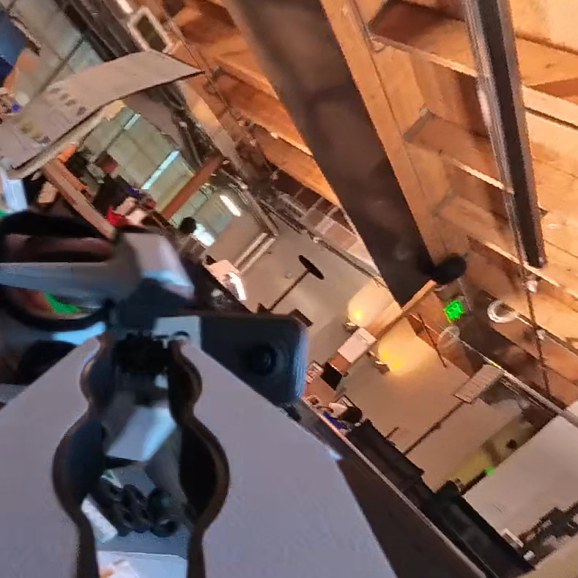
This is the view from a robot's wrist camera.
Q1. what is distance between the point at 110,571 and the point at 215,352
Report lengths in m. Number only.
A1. 0.236

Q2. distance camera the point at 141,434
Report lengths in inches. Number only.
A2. 5.8

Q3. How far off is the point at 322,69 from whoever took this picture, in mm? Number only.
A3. 5466

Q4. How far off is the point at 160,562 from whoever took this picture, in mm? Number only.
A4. 477

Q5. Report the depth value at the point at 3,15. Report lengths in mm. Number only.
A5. 1348

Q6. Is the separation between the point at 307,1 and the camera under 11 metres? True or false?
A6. True

